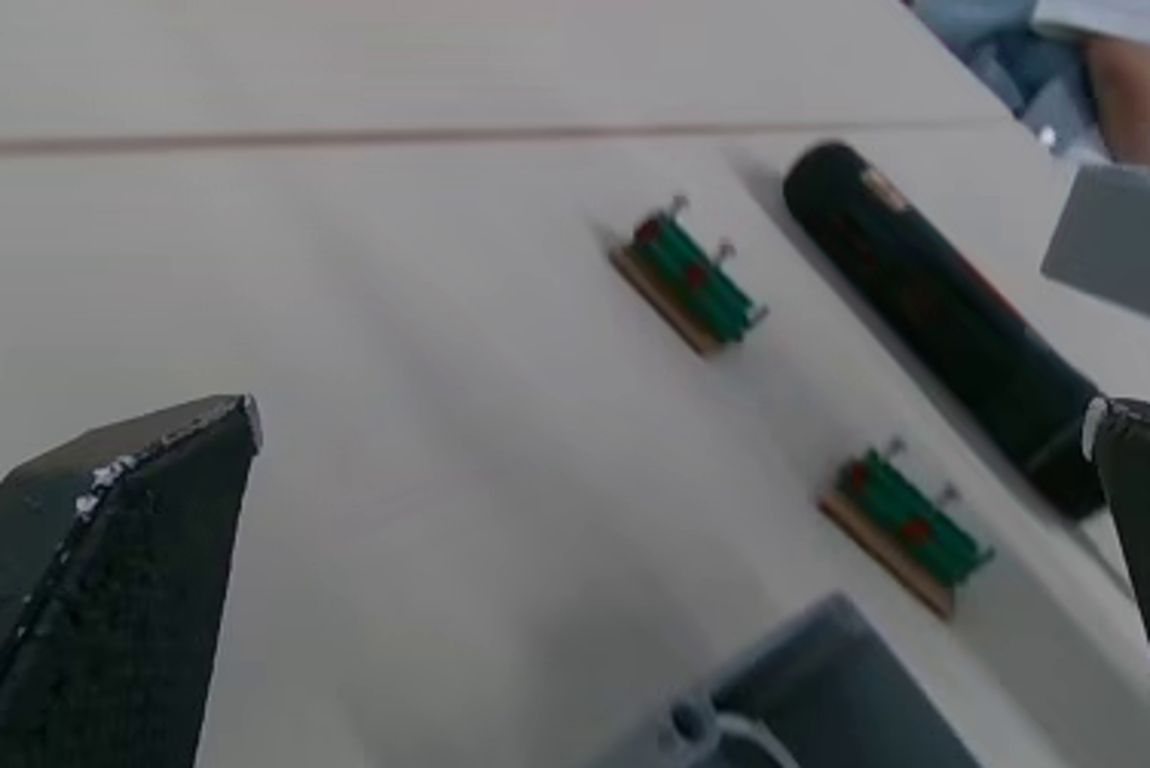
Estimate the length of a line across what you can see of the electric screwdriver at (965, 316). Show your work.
Actual size: about 3.6 cm
Opposite edges: (920, 362), (993, 289)
Size in the image = sqrt((993 - 920)^2 + (362 - 289)^2) = 103 px
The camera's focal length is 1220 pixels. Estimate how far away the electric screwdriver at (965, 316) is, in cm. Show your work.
Depth = focal length * actual size / size in the image = 1220 * 3.6 / 103 = 42.6 cm
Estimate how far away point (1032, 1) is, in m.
1.050
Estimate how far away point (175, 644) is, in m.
0.082
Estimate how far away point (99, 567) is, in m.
0.070
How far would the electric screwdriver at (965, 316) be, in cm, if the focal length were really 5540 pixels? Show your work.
Depth = focal length * actual size / size in the image = 5540 * 3.6 / 103 = 193.6 cm
